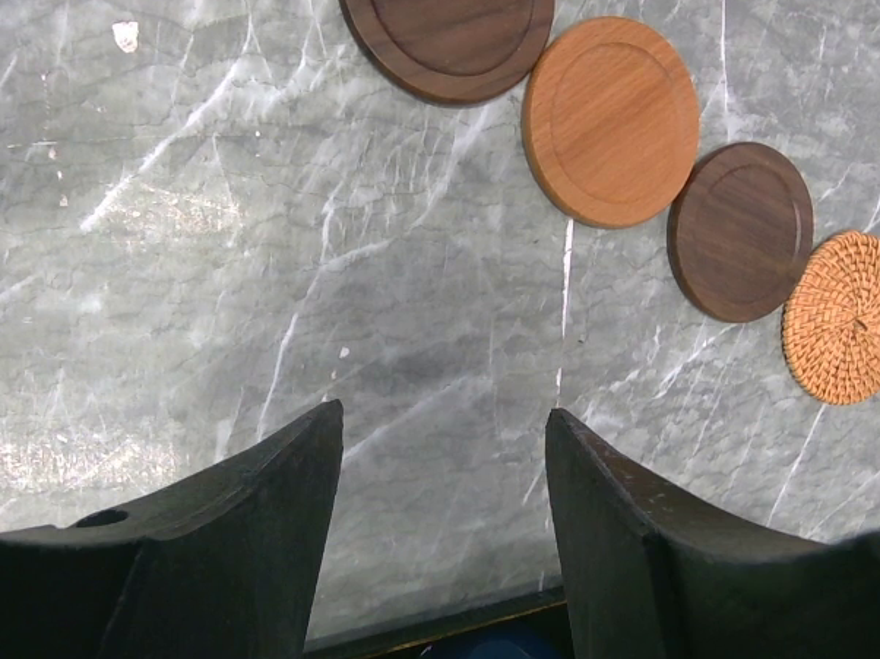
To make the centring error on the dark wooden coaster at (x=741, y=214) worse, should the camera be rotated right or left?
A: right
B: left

B

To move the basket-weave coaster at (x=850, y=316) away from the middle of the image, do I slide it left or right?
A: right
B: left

A

